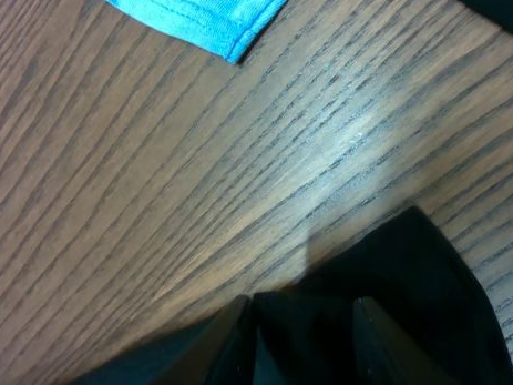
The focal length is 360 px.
Query: How far is the black fabric at (402,267) displaced sideways from the gripper fingers?
Result: 3.5 centimetres right
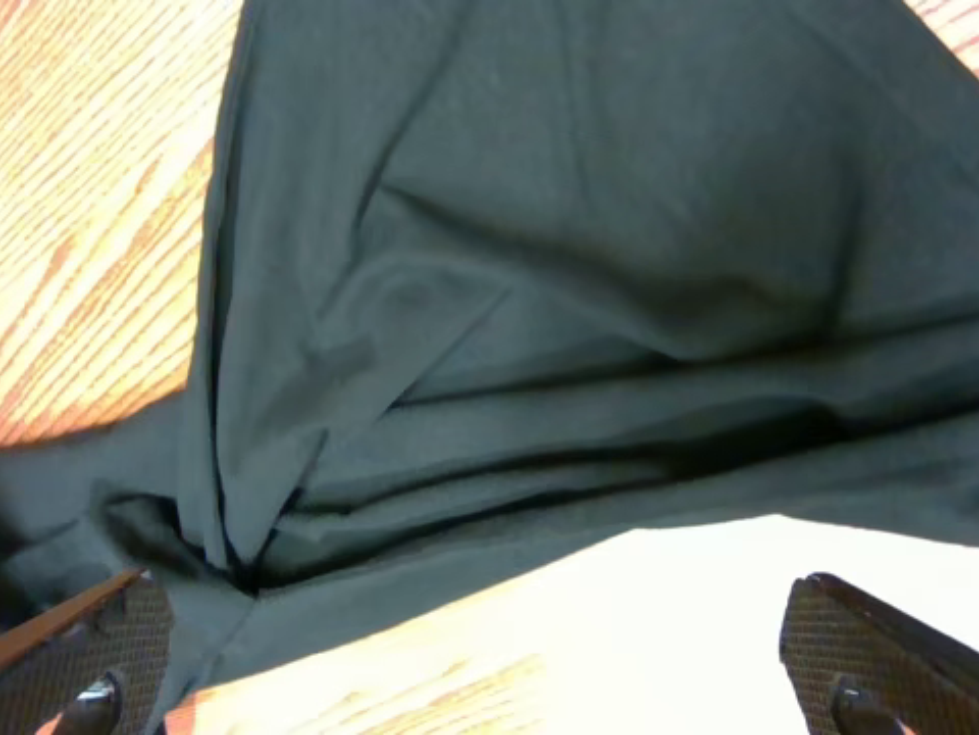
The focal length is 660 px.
Query: How far is the black fabric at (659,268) displaced sideways from the gripper fingers?
Result: 6.7 centimetres right
